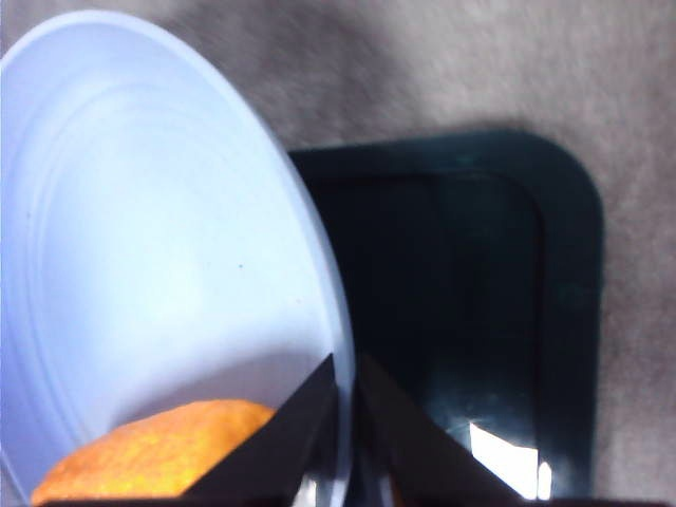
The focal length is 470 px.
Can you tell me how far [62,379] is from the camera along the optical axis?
0.692ft

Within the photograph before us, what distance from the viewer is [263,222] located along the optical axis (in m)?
0.137

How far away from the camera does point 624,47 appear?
11.2cm

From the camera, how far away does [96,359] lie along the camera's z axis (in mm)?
198

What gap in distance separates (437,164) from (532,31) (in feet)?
0.132

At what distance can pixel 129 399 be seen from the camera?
187 millimetres

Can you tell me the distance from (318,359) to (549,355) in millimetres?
59

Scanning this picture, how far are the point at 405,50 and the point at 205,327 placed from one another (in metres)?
0.109

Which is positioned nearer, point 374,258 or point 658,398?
point 658,398

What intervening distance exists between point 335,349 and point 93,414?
0.484 ft

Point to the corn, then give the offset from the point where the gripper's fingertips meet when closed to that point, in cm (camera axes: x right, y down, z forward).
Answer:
(160, 459), offset (-5.0, 2.5, 0.4)

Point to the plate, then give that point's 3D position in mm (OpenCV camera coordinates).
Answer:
(149, 265), at (-72, 5, 174)

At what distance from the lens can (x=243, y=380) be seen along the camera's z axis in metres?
0.150

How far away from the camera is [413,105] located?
5.42 inches

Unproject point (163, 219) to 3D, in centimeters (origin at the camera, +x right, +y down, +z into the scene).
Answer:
(-6.3, -1.1, 16.5)

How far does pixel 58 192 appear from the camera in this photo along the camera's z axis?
0.192m

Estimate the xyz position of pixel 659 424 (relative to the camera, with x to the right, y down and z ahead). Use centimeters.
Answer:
(7.2, 4.0, 11.0)

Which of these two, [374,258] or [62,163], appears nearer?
[374,258]

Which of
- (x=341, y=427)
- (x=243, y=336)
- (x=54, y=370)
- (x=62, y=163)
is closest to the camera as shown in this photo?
(x=341, y=427)
